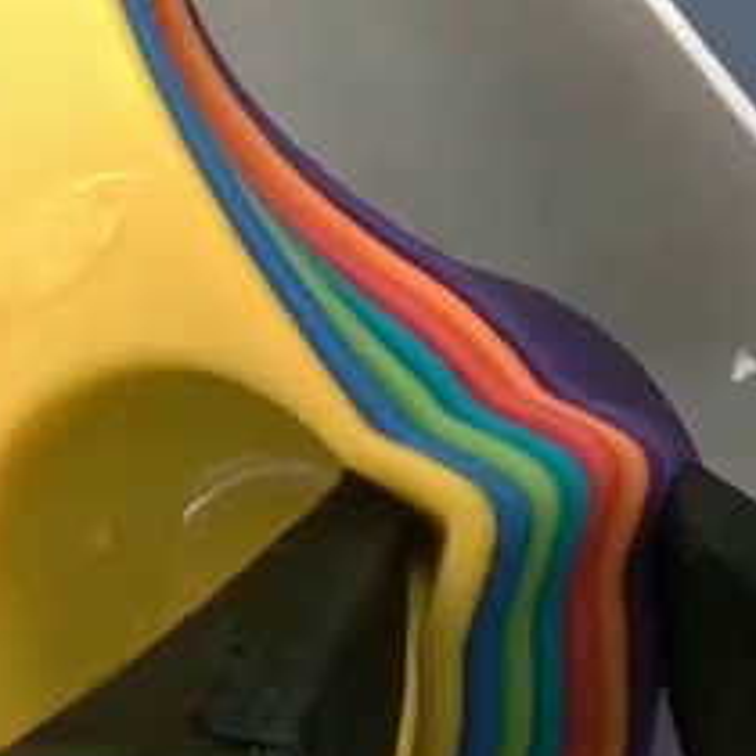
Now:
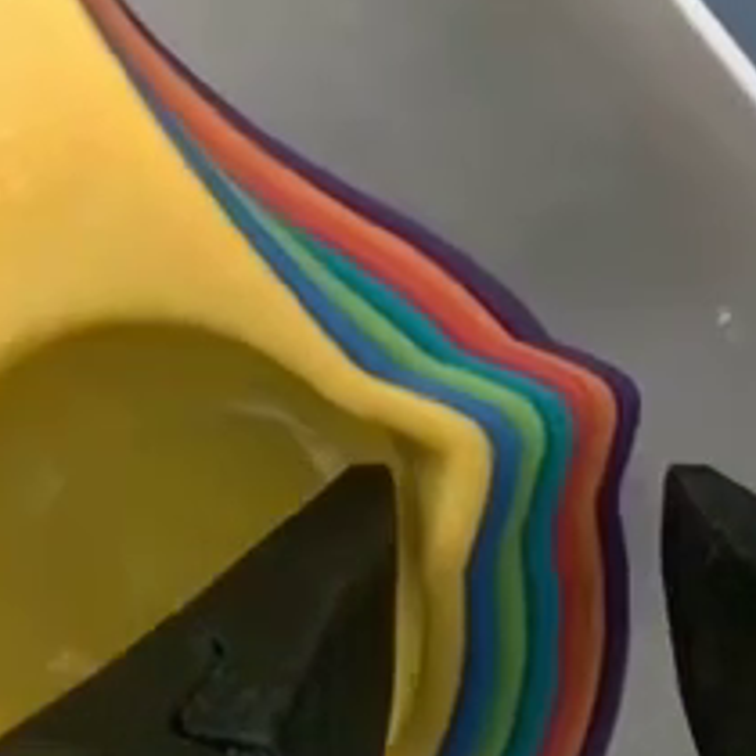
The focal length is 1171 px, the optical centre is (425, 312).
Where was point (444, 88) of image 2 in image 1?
[499, 164]
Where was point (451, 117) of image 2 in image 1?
[506, 191]
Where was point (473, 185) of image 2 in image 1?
[526, 256]
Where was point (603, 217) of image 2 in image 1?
[649, 289]
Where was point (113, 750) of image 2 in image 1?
on the gripper
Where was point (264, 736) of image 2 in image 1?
on the gripper
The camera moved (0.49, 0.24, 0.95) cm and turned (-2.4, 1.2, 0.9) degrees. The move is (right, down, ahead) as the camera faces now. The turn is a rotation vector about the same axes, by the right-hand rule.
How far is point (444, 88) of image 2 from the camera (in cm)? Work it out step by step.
Same point in image 1: (499, 164)
Lens distortion: small
With the camera's turn undone = (499, 164) rotated by (2.4, -1.2, -0.9) degrees = (472, 113)
Shift in x = 472 - 444 = 28 px
Pixels from centre = 472 - 425 = 47 px
Depth = (focal length * move right - pixels from centre * move ahead) / shift = (1171 * 0.49 - 47 * 0.95) / 28 = (573.79 - 44.65) / 28 = 529.14 / 28 = 18.9 cm
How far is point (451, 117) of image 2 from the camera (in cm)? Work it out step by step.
Same point in image 1: (506, 191)
Lens distortion: small
With the camera's turn undone = (506, 191) rotated by (2.4, -1.2, -0.9) degrees = (479, 140)
Shift in x = 479 - 451 = 28 px
Pixels from centre = 479 - 425 = 54 px
Depth = (focal length * move right - pixels from centre * move ahead) / shift = (1171 * 0.49 - 54 * 0.95) / 28 = (573.79 - 51.3) / 28 = 522.49 / 28 = 18.7 cm
